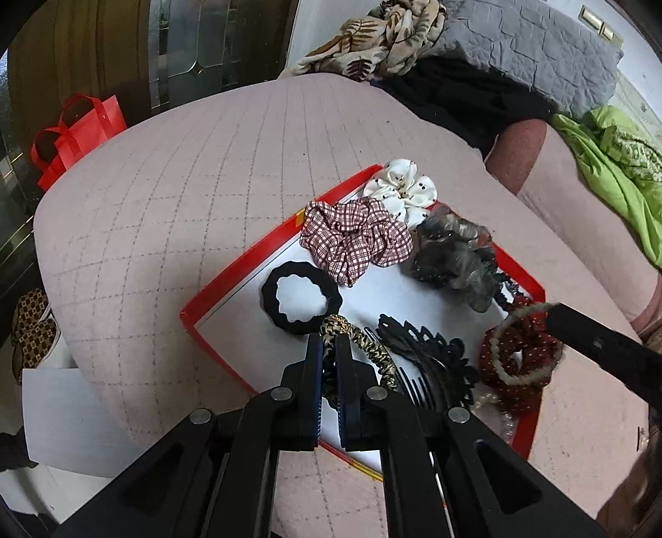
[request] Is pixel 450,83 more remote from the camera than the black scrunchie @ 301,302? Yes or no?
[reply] Yes
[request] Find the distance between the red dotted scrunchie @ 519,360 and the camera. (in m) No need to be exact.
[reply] 0.17 m
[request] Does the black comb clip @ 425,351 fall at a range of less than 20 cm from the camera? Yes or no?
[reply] Yes
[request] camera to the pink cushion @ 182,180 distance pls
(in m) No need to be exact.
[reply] 0.24 m
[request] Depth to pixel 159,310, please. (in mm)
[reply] 159 mm
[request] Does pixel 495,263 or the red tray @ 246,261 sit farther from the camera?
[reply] Pixel 495,263
